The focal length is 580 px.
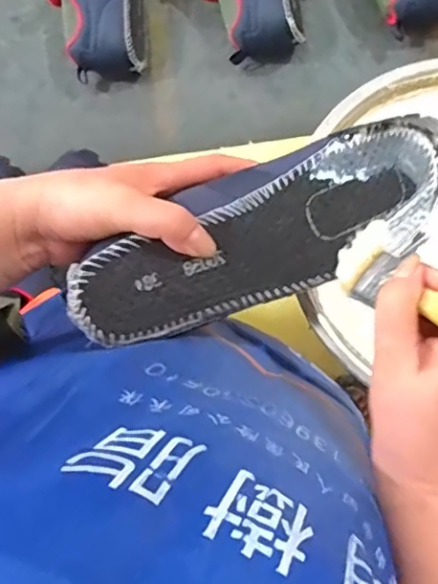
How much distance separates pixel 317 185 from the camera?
0.35 metres

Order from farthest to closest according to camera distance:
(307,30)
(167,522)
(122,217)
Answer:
(307,30)
(122,217)
(167,522)

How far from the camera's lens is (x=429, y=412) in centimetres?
28.2

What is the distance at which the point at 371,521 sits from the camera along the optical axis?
0.29 m

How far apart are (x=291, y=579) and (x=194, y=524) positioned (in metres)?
0.04

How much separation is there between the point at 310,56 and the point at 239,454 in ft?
1.92

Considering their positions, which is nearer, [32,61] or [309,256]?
[309,256]

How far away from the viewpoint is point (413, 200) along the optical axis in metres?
0.37

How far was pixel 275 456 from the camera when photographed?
0.28 m

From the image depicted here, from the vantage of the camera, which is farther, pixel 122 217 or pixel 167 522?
pixel 122 217

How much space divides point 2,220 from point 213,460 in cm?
19.2

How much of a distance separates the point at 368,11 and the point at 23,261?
0.57 meters

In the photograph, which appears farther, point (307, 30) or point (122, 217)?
point (307, 30)

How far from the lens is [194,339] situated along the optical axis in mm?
384

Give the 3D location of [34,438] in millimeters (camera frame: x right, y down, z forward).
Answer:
(-71, 57, 247)

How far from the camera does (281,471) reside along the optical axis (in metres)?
0.27

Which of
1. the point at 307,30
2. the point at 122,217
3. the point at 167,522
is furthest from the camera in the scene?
the point at 307,30

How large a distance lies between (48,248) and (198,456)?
180 millimetres

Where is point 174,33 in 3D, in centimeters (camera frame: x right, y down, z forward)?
(-5.7, -33.8, 74.0)

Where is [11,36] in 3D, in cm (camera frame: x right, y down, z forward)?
(-26.8, -33.7, 77.7)

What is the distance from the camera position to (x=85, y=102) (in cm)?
74.6

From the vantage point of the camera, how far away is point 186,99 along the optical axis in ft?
2.36

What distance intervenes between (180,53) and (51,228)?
0.48 meters
